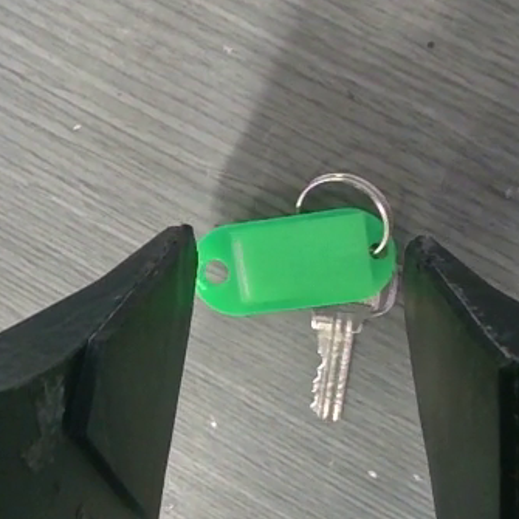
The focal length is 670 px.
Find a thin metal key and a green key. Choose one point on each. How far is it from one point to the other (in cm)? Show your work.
Thin metal key: pixel (338, 321), depth ≈ 16.6 cm
Green key: pixel (282, 264), depth ≈ 15.4 cm
Offset in the image plane ≈ 2.1 cm
Depth offset = 16.6 − 15.4 = 1.2 cm
Total distance = √(offset in the image plane² + depth offset²) = √(2.1² + 1.2²) = 2.4 cm
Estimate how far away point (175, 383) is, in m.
0.13
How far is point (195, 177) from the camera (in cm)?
16.5
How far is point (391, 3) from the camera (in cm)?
14.4
